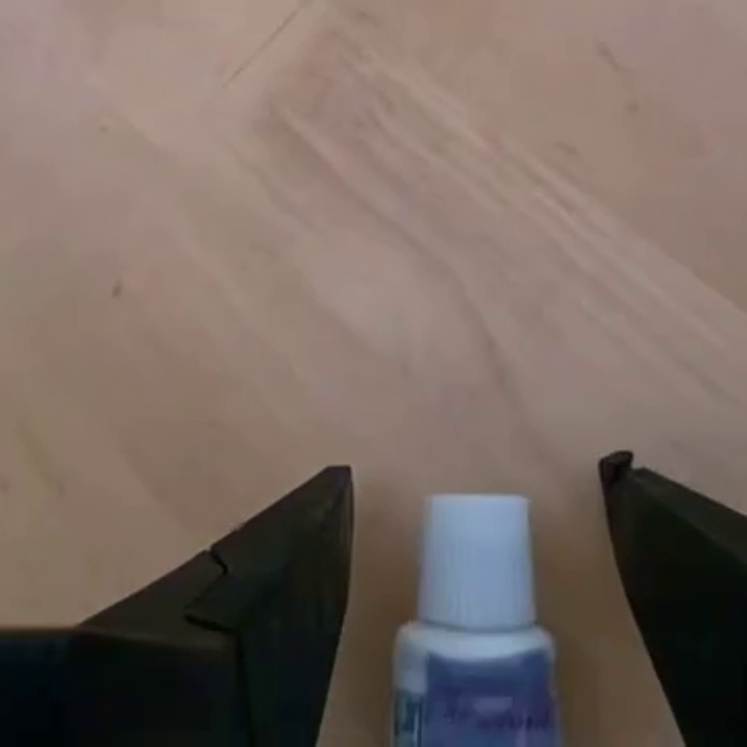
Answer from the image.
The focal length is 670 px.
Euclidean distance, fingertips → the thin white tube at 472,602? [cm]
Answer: Roughly 2.8cm.
